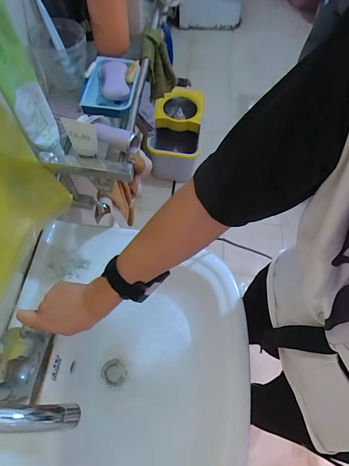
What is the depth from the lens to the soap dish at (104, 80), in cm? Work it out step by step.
Edges: (114, 58), (104, 115)
Actual size parallel to the image plane ≈ 10.0 cm
Apparent size = √((114 - 104)² + (115 - 58)²) = 58 px
Focal length ≈ 290 px
Depth = focal length · actual size / apparent size = 290 · 10.0 / 58 = 50.0 cm
